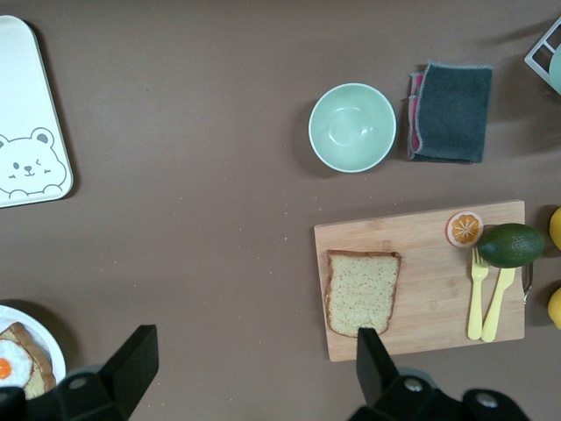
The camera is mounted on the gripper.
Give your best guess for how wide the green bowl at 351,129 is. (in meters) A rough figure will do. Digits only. 0.12
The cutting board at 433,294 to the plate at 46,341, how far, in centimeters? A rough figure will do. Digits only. 64
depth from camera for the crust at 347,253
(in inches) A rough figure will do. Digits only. 21
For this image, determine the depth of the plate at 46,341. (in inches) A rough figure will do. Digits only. 22
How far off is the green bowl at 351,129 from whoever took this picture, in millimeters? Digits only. 504
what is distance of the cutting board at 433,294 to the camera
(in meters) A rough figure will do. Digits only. 0.55
